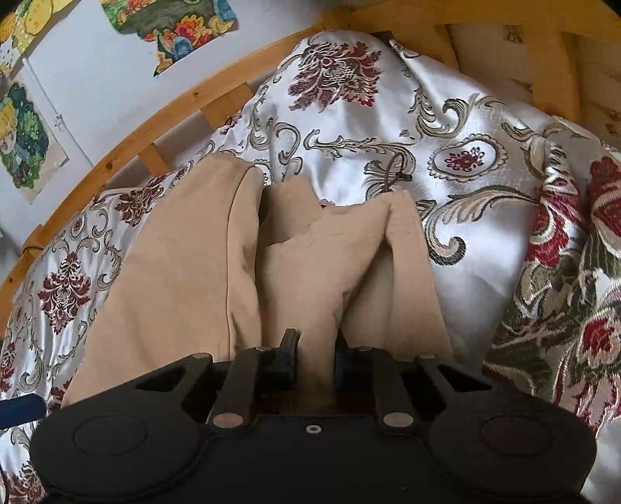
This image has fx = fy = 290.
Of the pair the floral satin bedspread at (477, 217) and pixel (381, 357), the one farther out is the floral satin bedspread at (477, 217).
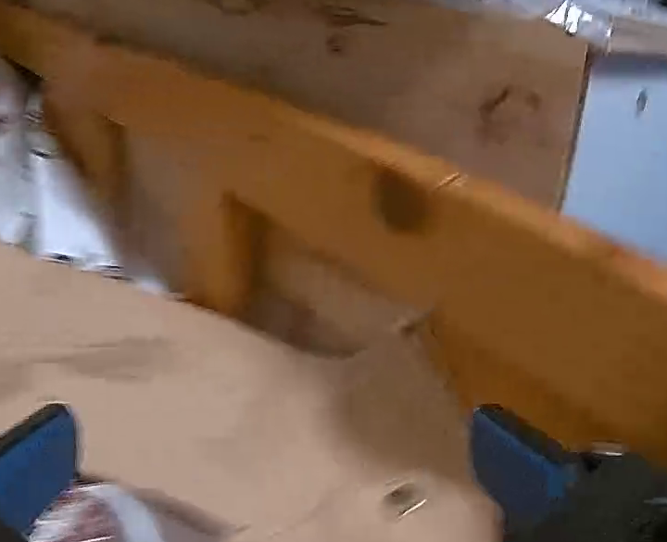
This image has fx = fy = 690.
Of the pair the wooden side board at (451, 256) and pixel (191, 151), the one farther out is pixel (191, 151).
